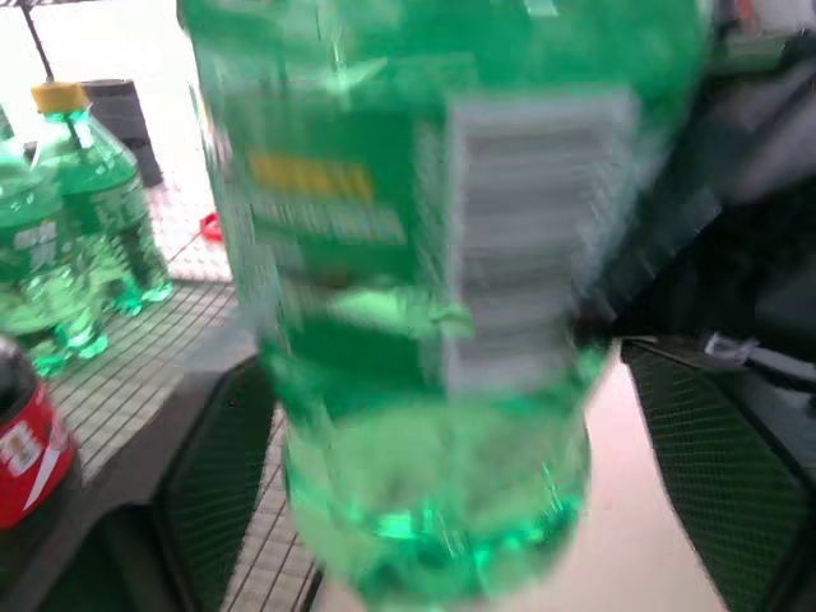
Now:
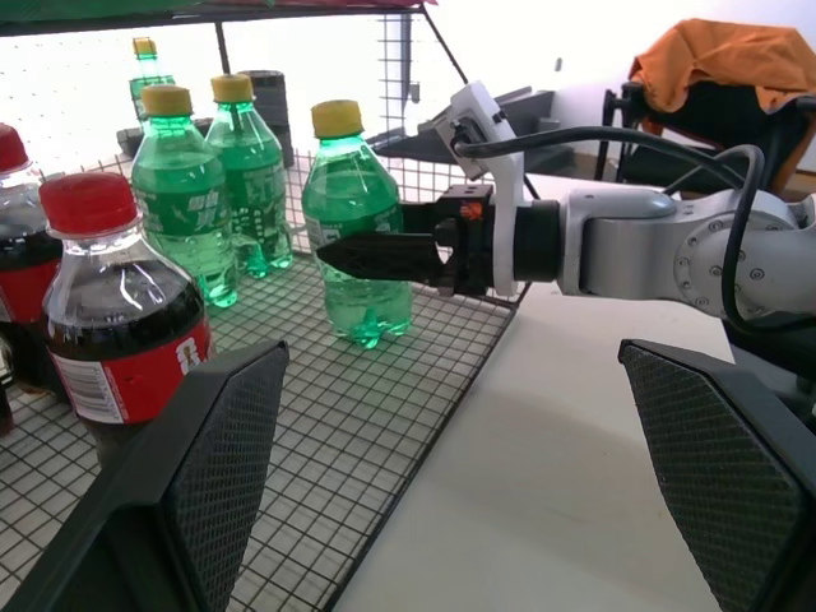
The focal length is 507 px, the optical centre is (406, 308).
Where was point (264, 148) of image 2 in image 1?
[114, 164]
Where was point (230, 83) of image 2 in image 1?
[54, 90]
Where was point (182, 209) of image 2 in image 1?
[7, 249]
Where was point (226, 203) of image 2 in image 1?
[69, 234]
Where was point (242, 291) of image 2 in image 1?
[113, 334]
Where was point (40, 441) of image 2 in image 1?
out of view
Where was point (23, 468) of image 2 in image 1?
out of view
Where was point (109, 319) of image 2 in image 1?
out of view
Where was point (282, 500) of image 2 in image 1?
hidden
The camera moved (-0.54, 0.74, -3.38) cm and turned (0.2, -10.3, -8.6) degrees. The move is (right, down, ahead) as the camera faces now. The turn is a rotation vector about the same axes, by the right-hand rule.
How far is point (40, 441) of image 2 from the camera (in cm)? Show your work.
In image 1: out of view, so can't triangulate
Depth by eye ≈ 27.7 cm
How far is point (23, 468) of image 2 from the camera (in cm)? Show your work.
In image 1: out of view, so can't triangulate
Depth by eye ≈ 26.3 cm
